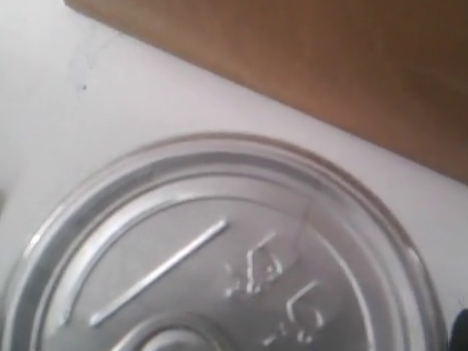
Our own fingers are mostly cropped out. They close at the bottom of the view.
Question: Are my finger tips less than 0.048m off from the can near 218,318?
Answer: yes

